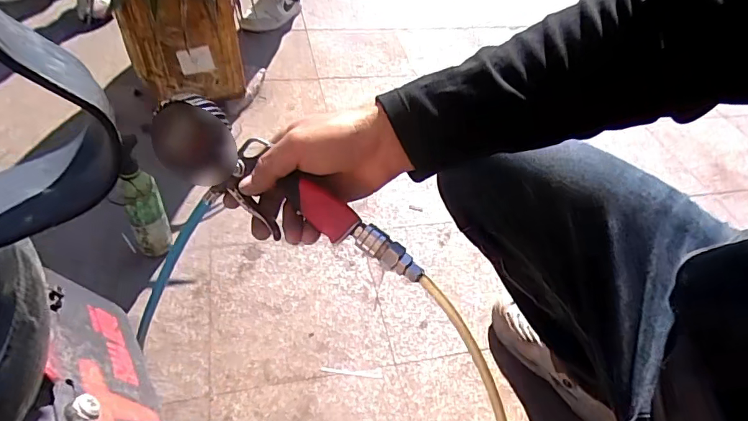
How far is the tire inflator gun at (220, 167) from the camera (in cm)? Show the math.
Edge pixels: (156, 109), (416, 281)
Real span ≈ 27.0 cm
Span in the image = sqrt((416 - 156)^2 + (281 - 109)^2) = 312 px
Focal length ≈ 480 px
Depth = focal length * real span / span in the image = 480 * 27.0 / 312 = 41.5 cm
